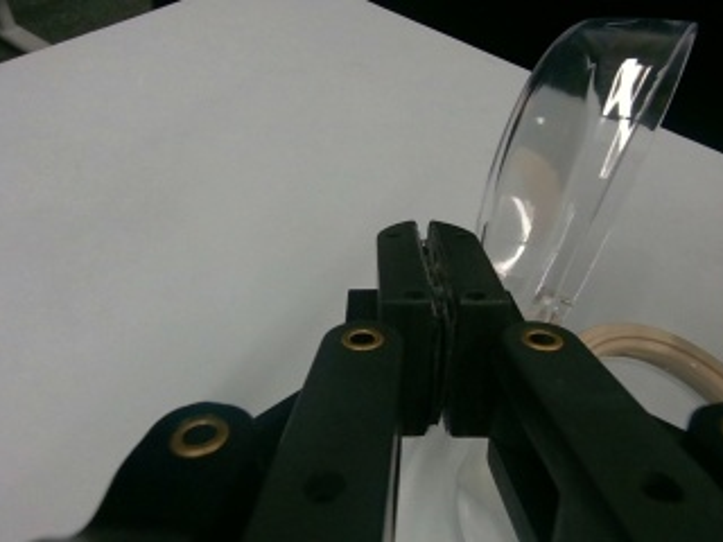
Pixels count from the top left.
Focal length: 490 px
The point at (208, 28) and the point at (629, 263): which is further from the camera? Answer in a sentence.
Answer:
In this photo, of the point at (208, 28) and the point at (629, 263), the more distant one is the point at (208, 28).
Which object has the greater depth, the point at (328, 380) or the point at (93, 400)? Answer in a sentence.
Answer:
Comparing how far the point at (328, 380) and the point at (93, 400) are from the camera, the farther is the point at (93, 400).
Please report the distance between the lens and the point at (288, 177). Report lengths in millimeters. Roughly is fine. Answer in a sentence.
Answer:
The point at (288, 177) has a depth from the camera of 313 mm.
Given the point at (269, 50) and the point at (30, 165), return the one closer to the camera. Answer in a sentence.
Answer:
Between the point at (269, 50) and the point at (30, 165), the one more in the foreground is the point at (30, 165).
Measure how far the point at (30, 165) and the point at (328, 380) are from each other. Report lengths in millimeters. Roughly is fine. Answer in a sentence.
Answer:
distance from the point at (30, 165) to the point at (328, 380) is roughly 293 mm
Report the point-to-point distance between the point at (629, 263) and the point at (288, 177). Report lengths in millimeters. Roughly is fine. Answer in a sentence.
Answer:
The distance separating the point at (629, 263) and the point at (288, 177) is roughly 231 mm.
